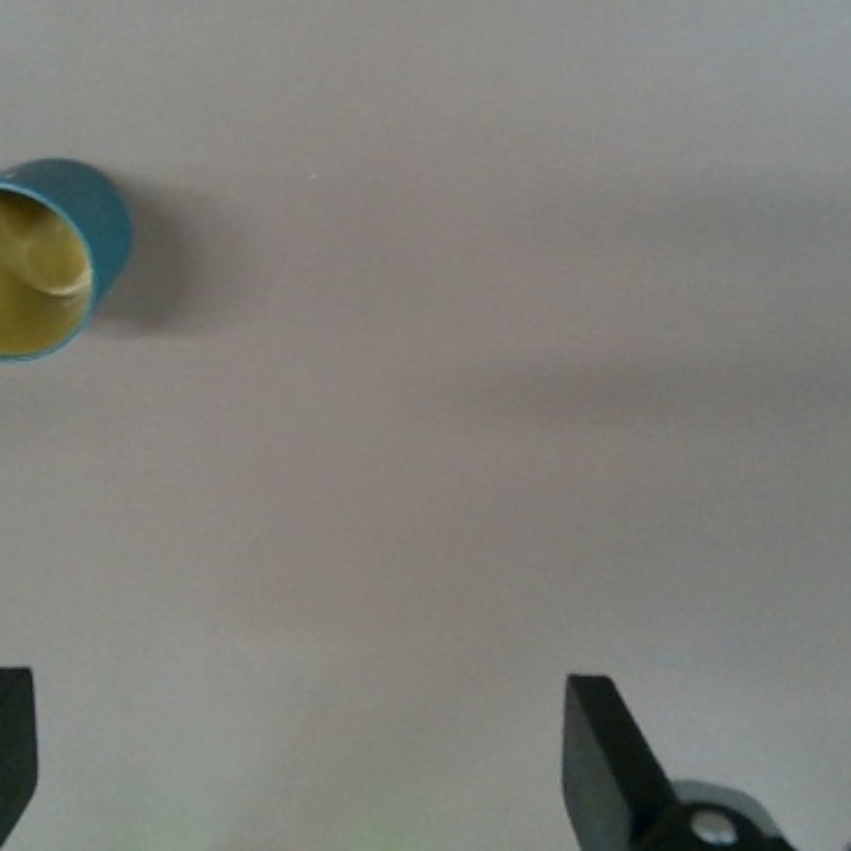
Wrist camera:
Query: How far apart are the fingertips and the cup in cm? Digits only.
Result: 38.9
